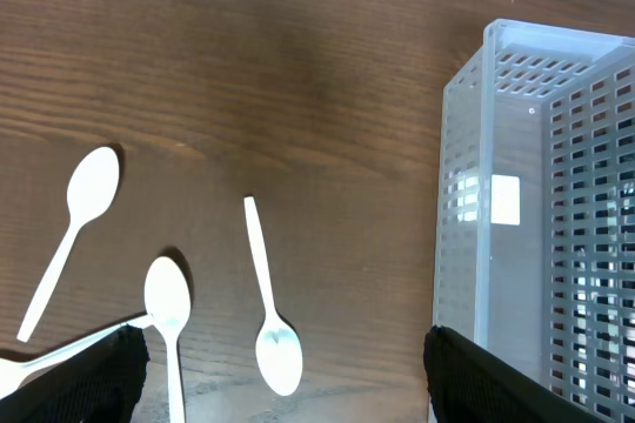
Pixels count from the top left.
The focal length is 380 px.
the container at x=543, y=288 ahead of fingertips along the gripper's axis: 20.9 cm
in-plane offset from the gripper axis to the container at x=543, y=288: 24.0 cm right, then 14.2 cm down
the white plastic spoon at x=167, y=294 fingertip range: 23.7 cm
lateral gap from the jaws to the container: 24.0 cm right
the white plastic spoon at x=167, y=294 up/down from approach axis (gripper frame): 12.5 cm down
